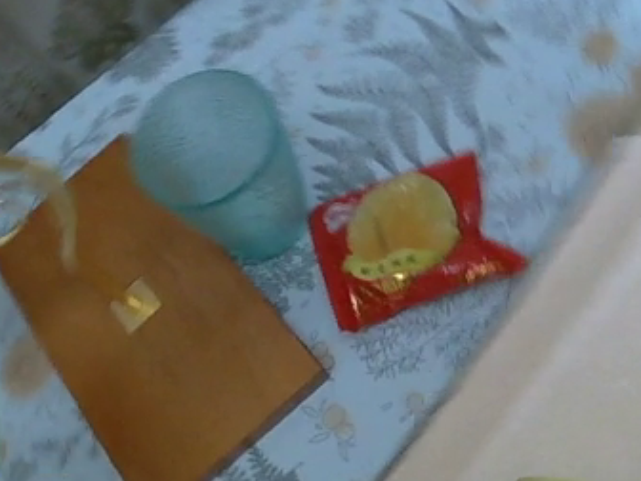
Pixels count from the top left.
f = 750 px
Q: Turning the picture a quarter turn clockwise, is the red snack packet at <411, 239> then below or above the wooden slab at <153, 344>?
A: below
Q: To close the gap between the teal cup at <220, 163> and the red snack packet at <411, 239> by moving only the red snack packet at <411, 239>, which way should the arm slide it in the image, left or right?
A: left
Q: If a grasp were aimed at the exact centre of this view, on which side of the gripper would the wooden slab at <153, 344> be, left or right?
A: left
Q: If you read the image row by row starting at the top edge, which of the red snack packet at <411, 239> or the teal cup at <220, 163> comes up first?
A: the teal cup
